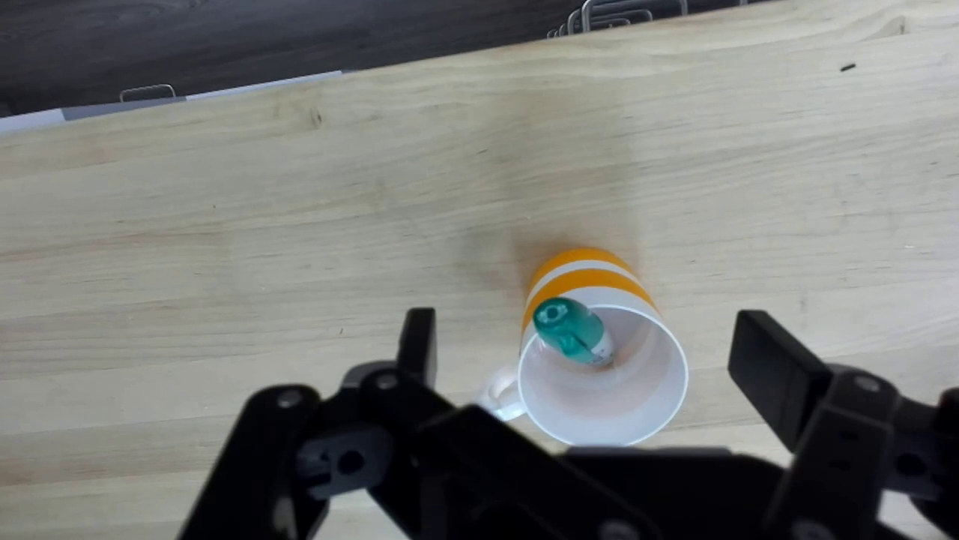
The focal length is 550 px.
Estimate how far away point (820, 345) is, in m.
0.314
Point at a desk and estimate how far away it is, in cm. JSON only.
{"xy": [262, 262], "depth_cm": 31.8}
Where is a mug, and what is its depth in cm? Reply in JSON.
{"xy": [640, 379], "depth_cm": 27.2}
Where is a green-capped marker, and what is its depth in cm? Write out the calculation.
Position in the image: (572, 332)
Edges: (560, 353), (591, 309)
Size in pixels = √((591 − 560)² + (353 − 309)²) = 54 px
True size ≈ 1.9 cm
Distance = focal length × true size / size in pixels = 550 × 1.9 / 54 = 19.4 cm
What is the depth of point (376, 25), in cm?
101.0
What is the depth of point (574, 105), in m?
0.276
